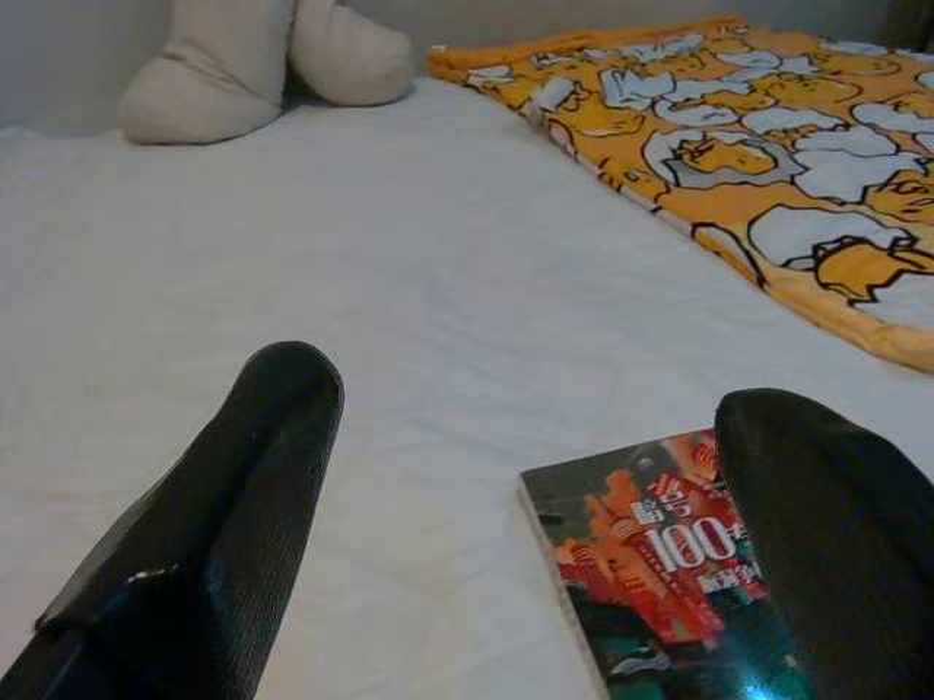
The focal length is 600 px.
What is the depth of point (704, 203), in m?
0.628
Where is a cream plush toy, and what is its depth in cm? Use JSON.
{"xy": [264, 66], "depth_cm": 92.2}
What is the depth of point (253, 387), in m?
0.084
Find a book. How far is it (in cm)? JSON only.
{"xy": [666, 560], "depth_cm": 31.4}
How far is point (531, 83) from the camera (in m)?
0.993
